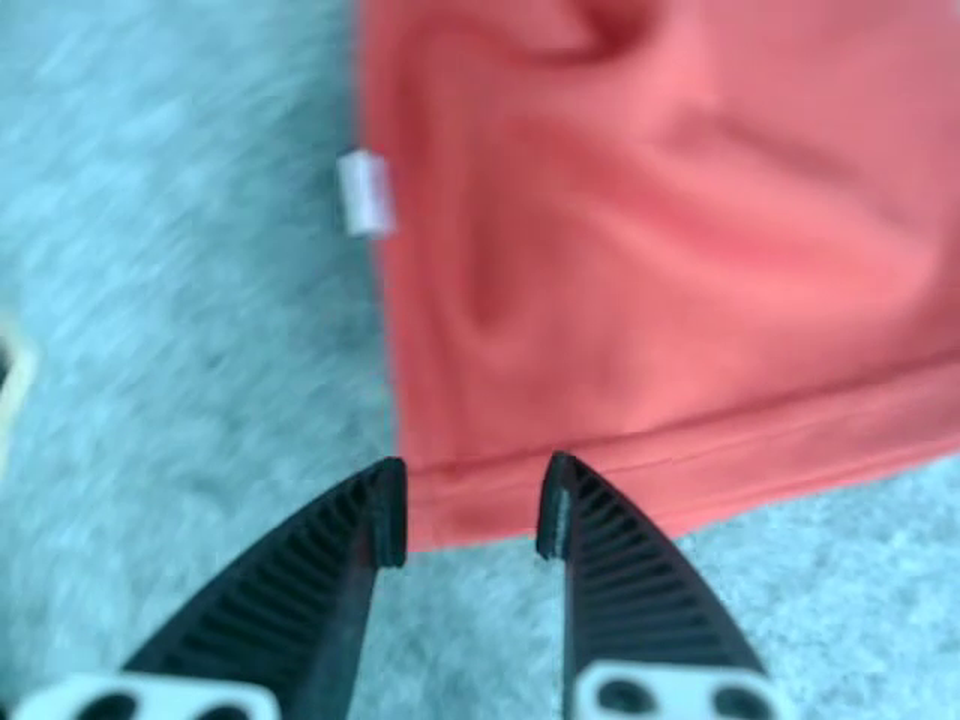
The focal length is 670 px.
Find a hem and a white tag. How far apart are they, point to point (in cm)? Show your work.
Hem: pixel (480, 486), depth: about 14.7 cm
White tag: pixel (360, 192), depth: about 15.0 cm
Difference across the image: about 7.0 cm
Depth difference = 15.0 - 14.7 = 0.3 cm
Total distance = sqrt(difference across the image^2 + depth difference^2) = sqrt(7.0^2 + 0.3^2) = 7.0 cm
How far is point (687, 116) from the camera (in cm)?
14.5
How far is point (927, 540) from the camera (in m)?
0.158
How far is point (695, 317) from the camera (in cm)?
14.7
